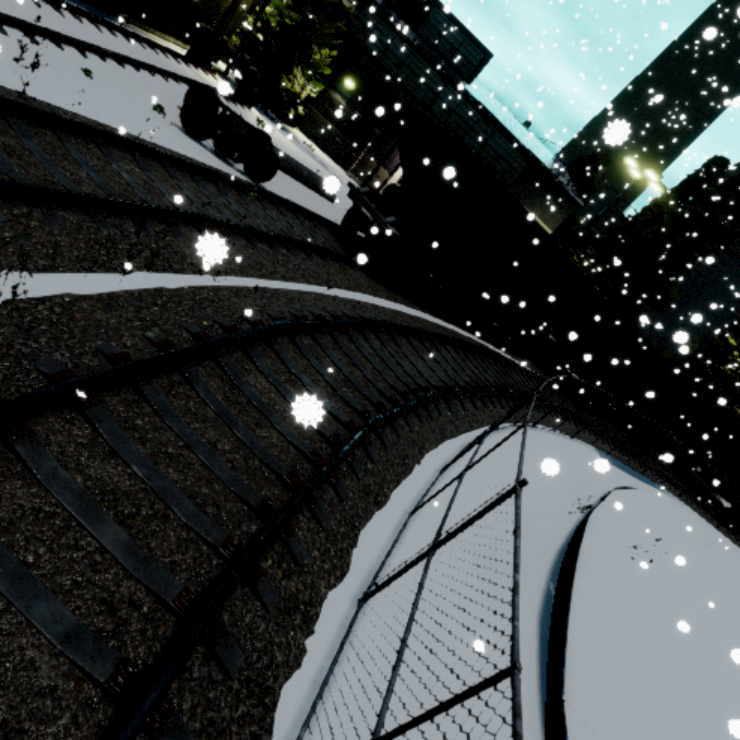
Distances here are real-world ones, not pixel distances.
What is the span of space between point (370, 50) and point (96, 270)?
27.8 m

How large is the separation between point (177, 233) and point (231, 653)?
252 inches

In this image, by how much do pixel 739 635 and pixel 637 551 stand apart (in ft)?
13.8

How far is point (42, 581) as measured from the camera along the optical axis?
9.64 feet

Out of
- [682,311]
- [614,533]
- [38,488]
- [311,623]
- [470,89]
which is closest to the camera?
[38,488]

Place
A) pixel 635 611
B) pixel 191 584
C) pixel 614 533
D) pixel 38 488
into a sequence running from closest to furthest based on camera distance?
1. pixel 38 488
2. pixel 191 584
3. pixel 635 611
4. pixel 614 533

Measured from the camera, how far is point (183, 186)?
9333 mm

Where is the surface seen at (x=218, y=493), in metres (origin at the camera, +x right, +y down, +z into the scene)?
(-1.46, 1.18, 4.49)

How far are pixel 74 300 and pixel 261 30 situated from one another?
76.7ft

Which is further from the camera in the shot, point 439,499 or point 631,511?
point 631,511

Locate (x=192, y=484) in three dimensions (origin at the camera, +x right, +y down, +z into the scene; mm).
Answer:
(-1659, 1061, 4349)

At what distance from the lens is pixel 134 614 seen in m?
3.19

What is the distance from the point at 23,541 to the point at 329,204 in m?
17.7

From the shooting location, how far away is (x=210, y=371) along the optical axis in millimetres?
5742

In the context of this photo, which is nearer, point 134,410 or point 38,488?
point 38,488

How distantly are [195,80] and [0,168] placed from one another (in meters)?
13.8

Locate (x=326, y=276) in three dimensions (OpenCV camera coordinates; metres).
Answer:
(-1.12, -2.31, 11.83)

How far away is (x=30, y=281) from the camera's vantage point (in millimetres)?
4801

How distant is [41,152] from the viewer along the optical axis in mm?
6509

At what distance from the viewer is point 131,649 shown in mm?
3035

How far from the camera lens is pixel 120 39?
14.4m

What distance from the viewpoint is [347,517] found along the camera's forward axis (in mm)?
5735

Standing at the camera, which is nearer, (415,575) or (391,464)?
(415,575)
